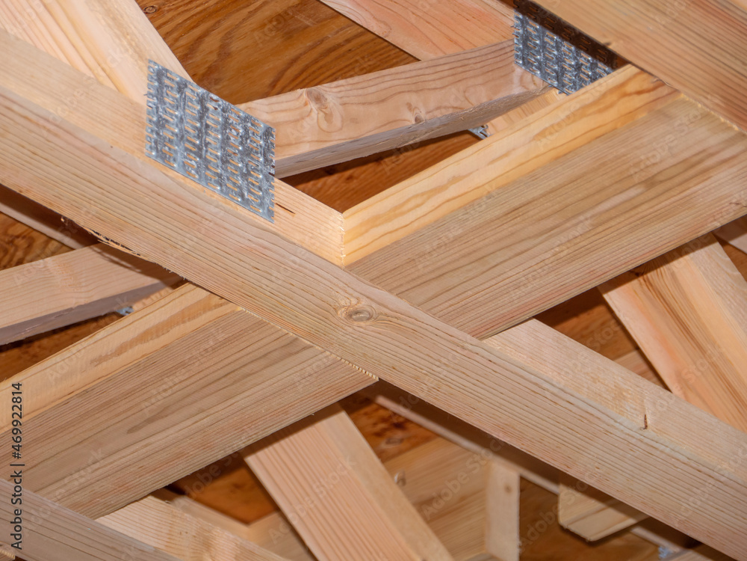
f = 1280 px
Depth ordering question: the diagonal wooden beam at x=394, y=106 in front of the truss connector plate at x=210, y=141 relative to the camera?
no

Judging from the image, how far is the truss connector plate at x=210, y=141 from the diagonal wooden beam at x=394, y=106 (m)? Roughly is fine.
0.3 metres

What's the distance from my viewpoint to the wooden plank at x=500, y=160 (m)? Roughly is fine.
1.1 metres

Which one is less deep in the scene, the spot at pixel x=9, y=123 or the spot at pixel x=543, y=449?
the spot at pixel x=9, y=123

